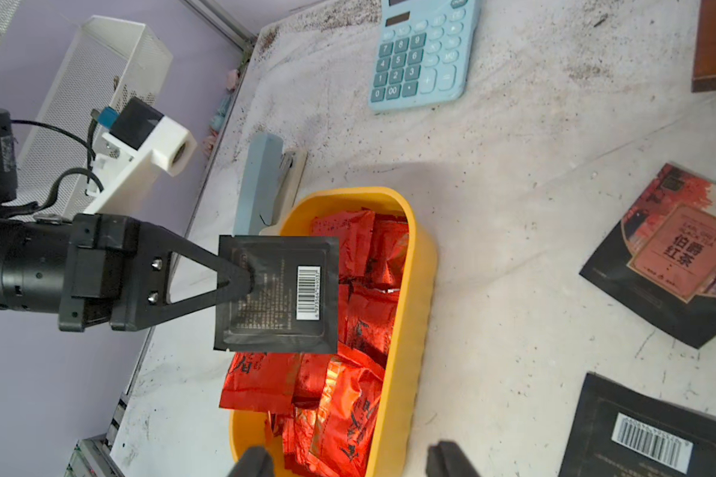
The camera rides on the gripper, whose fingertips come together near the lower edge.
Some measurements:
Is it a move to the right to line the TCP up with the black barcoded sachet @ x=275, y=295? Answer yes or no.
No

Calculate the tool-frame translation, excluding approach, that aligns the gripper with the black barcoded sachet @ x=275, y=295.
5.2 cm left, 7.6 cm down

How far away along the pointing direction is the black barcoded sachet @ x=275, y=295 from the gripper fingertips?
Approximately 17.6 cm

